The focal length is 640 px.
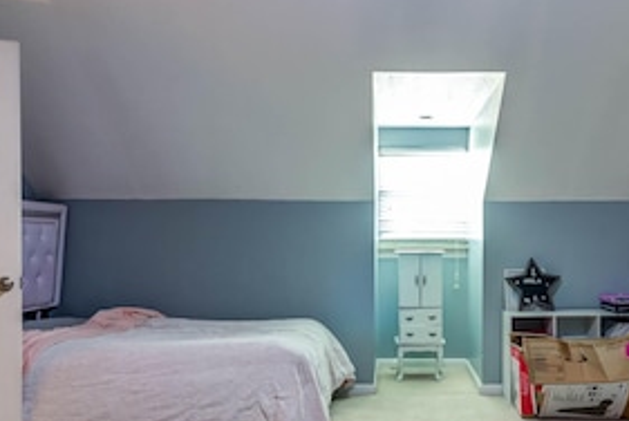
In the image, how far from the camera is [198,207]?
16.3 feet

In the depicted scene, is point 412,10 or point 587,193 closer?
point 412,10

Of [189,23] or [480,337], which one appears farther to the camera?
[480,337]

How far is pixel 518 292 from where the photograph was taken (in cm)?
447

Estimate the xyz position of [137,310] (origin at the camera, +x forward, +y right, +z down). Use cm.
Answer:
(447, -115, 68)

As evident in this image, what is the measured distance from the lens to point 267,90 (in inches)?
165

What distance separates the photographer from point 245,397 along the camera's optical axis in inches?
123

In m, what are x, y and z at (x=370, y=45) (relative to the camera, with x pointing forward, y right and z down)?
(3.88, 0.36, -0.97)

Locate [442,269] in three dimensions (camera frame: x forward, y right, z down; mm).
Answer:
(5086, 1061, 493)

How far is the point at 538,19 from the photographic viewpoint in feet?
11.8

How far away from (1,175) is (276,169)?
1848mm

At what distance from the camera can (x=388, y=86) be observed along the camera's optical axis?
15.1ft

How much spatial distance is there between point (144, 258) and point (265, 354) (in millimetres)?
2070

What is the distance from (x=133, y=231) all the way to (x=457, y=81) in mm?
2624

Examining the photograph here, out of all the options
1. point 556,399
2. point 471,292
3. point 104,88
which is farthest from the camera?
point 471,292

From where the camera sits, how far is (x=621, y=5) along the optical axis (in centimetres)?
347

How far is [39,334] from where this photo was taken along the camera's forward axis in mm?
3733

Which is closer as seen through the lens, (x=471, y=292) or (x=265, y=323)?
(x=265, y=323)

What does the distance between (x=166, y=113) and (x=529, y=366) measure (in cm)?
284

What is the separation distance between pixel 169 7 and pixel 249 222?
1668mm

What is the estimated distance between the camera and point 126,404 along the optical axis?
321 centimetres

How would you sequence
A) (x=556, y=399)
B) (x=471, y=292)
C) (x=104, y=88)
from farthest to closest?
(x=471, y=292)
(x=104, y=88)
(x=556, y=399)

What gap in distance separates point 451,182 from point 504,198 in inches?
31.0
